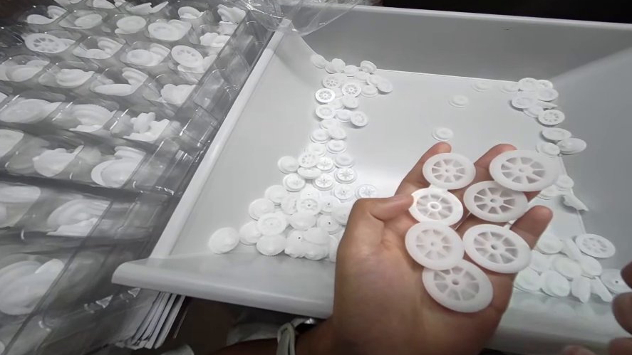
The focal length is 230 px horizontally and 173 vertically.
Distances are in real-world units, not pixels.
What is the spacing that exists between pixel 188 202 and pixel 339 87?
26.8 centimetres

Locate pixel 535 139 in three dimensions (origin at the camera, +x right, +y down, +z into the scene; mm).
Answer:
(292, -66, 284)

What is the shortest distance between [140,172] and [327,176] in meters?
0.17

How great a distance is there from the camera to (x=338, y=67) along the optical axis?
31.5 centimetres

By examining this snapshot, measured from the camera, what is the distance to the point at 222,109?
0.22m

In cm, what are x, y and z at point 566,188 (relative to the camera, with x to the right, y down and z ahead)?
(29.5, 1.7, 26.3)

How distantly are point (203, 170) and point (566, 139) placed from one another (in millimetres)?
424

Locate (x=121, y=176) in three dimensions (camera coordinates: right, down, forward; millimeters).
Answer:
(-142, -2, 176)

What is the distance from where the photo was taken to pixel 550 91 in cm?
29.6

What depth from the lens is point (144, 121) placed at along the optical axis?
0.622 ft

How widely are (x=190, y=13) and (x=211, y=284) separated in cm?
35.1

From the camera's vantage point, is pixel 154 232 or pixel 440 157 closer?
pixel 440 157

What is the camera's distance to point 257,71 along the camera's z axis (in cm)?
23.8

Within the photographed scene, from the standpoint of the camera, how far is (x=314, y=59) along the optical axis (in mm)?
314

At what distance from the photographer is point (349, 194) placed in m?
0.26

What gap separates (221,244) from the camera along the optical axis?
0.699ft

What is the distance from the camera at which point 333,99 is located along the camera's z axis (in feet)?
1.00

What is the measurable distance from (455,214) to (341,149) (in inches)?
7.06

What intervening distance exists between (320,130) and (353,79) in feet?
0.43
